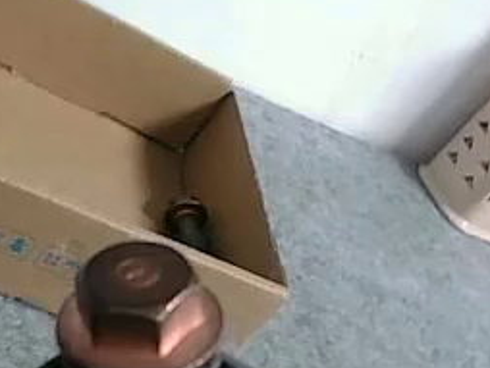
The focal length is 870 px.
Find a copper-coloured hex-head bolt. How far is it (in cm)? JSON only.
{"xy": [139, 322], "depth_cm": 10.8}
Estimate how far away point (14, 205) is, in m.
0.29
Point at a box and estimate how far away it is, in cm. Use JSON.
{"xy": [49, 128], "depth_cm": 41.5}
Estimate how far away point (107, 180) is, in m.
0.41
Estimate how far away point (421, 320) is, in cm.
51.0
